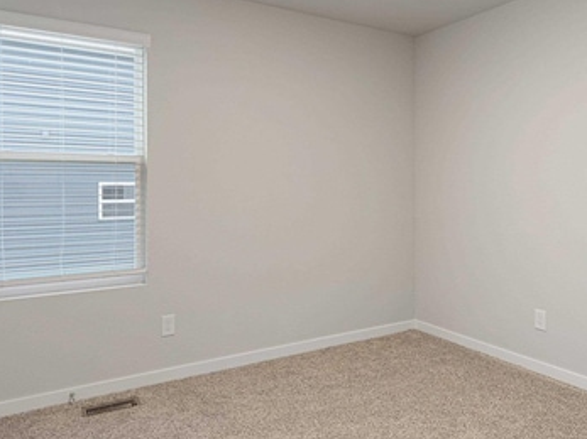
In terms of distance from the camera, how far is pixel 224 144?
11.4 ft

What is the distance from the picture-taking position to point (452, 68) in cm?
392

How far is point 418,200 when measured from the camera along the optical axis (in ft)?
14.2

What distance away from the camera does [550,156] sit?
3.22 m

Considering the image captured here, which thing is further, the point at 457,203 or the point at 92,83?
the point at 457,203

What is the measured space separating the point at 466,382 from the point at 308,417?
108 centimetres

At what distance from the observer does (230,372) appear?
11.5 feet

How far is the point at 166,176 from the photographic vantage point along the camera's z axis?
3268 mm

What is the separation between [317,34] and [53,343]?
2.71 metres

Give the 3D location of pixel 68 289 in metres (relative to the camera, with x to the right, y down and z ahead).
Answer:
(-1.29, 0.40, 3.06)

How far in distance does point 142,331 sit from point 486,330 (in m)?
2.38

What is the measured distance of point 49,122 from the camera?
2.94 metres

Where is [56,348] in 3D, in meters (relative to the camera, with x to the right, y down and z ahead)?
(-1.33, 0.72, 3.02)

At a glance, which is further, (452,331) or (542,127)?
(452,331)

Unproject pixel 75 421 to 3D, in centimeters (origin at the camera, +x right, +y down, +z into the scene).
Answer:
(-113, 105, 282)

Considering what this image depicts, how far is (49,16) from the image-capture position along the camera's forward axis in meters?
2.87

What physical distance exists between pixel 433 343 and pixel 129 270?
2.32 meters

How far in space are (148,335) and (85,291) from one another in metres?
0.47

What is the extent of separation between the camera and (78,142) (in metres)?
3.03

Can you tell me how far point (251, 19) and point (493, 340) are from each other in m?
2.85

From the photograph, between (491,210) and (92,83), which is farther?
(491,210)
